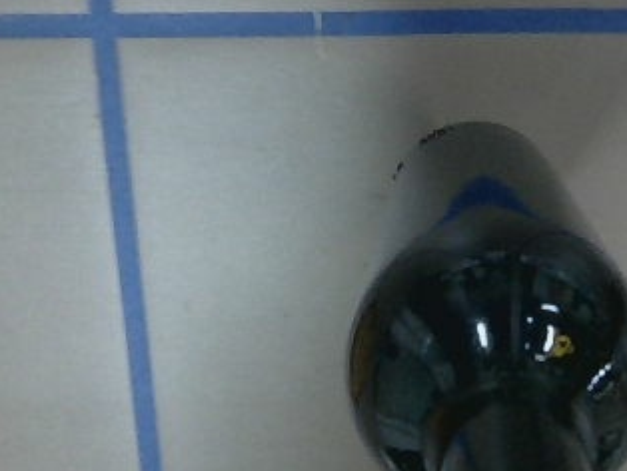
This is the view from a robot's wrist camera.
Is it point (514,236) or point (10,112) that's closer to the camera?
point (514,236)
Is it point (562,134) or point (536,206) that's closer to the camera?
point (536,206)
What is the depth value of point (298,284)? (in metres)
0.412
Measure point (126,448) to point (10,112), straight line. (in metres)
0.160
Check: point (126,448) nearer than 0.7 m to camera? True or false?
True
